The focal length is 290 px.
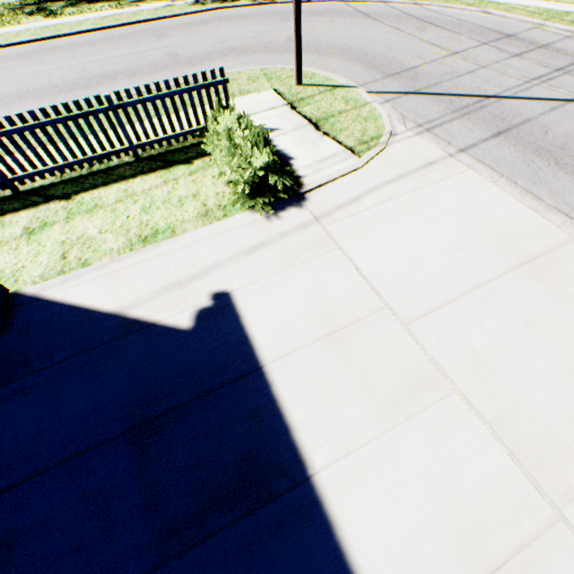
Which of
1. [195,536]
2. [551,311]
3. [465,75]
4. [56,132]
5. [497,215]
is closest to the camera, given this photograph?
[195,536]

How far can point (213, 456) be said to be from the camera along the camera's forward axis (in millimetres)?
3000

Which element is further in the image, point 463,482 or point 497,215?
point 497,215

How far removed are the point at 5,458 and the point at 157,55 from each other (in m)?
13.2

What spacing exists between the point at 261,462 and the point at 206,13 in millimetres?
19509

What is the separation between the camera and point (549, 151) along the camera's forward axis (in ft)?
19.2

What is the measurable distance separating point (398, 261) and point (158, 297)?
3.64 meters

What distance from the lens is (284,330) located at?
3.81m

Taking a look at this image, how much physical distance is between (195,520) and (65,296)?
11.9 feet

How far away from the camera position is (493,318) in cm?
371

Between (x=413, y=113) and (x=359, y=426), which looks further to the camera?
(x=413, y=113)

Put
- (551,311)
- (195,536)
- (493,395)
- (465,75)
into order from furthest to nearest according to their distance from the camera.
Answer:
(465,75) > (551,311) > (493,395) > (195,536)

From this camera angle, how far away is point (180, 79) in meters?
9.30

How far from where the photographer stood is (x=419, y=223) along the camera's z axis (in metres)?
4.78

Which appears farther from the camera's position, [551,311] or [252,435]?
[551,311]

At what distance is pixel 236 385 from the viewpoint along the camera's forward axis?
342 centimetres

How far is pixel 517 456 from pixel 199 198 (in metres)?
5.91

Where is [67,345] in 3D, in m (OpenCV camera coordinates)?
(-2.94, 0.79, 3.85)

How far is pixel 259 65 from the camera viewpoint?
31.5 ft

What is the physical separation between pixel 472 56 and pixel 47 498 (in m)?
14.0

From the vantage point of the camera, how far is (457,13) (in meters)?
12.0

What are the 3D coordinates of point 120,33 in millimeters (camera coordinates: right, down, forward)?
(-7463, -11366, 12875)

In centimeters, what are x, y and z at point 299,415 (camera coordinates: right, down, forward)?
(13, 143, 319)
